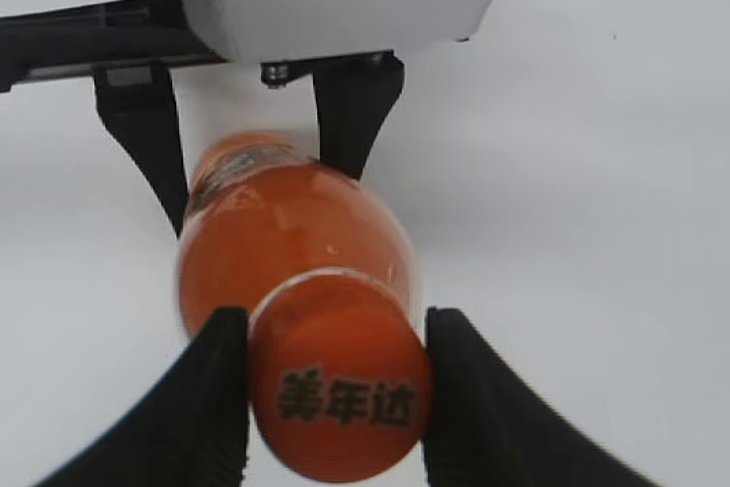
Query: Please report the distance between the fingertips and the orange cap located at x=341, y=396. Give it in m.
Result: 0.016
